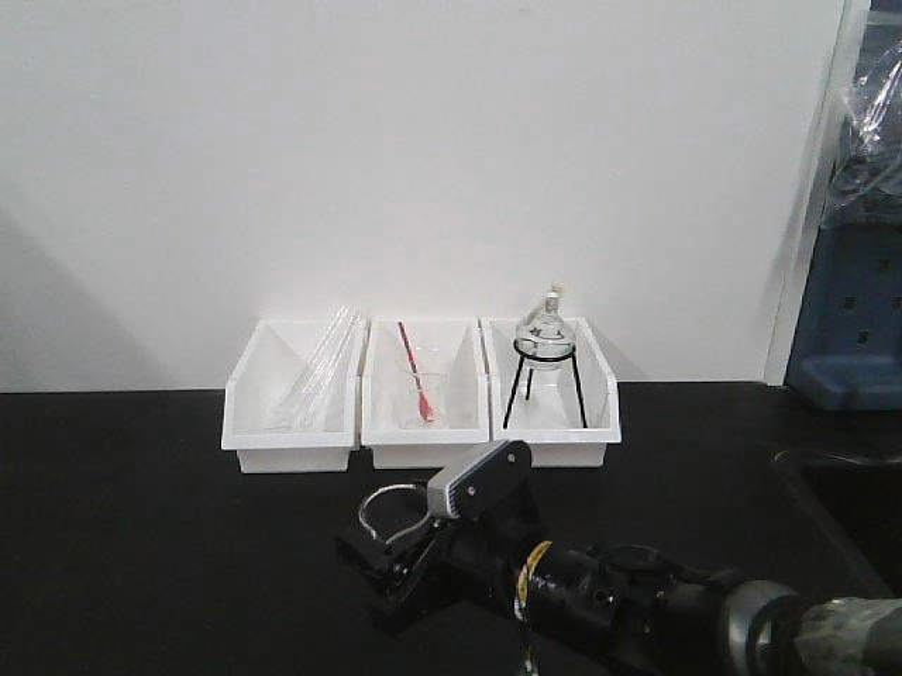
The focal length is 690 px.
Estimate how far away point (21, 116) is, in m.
0.878
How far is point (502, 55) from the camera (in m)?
0.873
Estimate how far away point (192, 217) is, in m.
0.947
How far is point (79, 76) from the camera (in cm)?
86.6
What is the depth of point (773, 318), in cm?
103.6
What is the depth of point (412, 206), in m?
0.947
